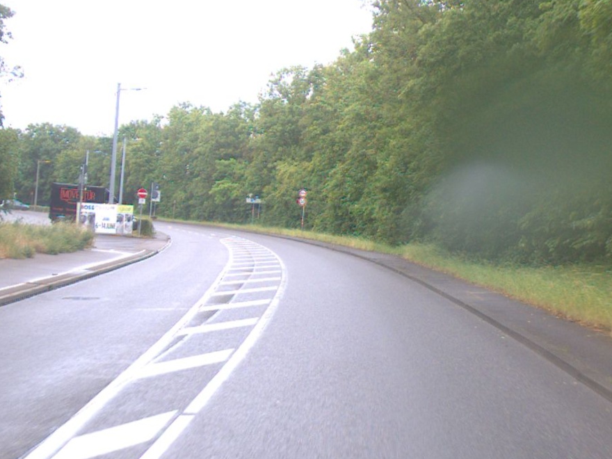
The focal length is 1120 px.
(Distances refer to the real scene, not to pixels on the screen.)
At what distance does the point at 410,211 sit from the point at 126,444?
153ft

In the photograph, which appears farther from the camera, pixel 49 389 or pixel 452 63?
pixel 452 63

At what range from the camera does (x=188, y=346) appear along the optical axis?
14.5 meters

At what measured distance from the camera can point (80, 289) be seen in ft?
84.0

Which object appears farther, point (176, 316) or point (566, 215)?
point (566, 215)

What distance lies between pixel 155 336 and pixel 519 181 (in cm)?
2058

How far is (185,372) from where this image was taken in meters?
11.8

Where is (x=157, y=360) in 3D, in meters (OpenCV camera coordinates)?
(-1.67, 1.42, 13.01)

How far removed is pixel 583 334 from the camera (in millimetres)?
15378

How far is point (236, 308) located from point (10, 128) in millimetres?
30402

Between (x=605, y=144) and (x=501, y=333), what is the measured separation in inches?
430

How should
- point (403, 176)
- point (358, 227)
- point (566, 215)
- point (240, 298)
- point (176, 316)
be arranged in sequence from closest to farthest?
point (176, 316) < point (240, 298) < point (566, 215) < point (403, 176) < point (358, 227)

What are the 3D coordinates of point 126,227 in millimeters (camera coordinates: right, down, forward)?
(-11261, -135, 72411)

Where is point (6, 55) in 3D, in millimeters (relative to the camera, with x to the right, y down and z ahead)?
(-16752, -9299, 65201)

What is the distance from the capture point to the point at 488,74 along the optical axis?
3723 centimetres

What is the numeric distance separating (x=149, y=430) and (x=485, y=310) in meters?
11.5

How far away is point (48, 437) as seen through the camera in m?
8.40

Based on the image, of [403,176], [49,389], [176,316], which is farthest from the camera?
[403,176]

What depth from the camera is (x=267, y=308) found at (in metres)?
20.7

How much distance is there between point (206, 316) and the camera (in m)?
18.8

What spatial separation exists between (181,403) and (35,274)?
19.3m

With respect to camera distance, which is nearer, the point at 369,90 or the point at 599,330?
the point at 599,330

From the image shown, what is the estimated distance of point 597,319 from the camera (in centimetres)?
1680
